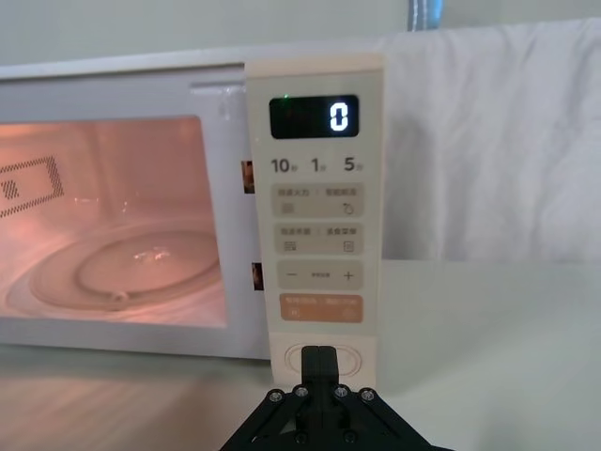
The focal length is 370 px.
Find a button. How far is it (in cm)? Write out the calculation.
Position in the image: (297, 274)
Endpoints: (278, 274), (362, 274)
Size in pixels = 362 - 278 = 84 px
Real size ≈ 5.7 cm
Distance = focal length * real size / size in pixels = 370 * 5.7 / 84 = 25.1 cm
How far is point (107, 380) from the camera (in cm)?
32.3
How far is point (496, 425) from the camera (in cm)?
26.9
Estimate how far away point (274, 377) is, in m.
0.290
